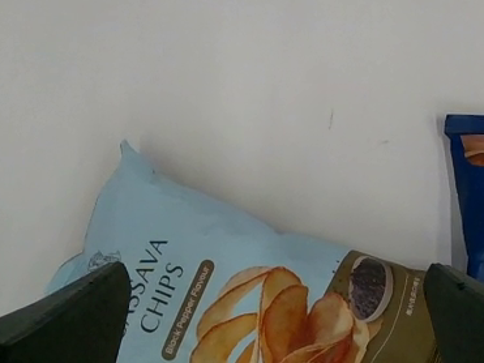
Along the gripper's pointing direction, the bag @ (281, 349) lies ahead of the fingertips by 4.9 cm.
